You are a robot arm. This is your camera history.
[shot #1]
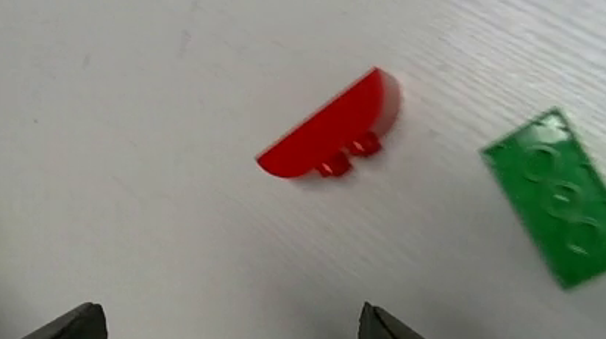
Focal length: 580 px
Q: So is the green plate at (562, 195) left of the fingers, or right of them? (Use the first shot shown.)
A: Right
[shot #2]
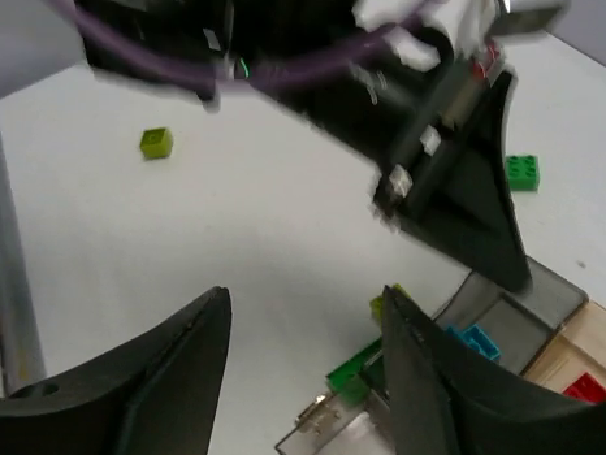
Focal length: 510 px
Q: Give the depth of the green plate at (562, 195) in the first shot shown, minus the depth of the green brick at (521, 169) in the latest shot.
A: -0.297 metres
